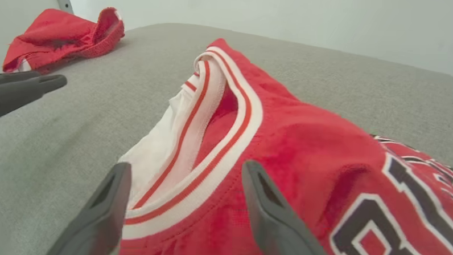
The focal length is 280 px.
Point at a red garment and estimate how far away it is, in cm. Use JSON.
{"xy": [62, 37], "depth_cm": 43.0}
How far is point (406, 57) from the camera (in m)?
0.493
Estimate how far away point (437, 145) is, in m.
0.207
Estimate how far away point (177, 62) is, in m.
0.367
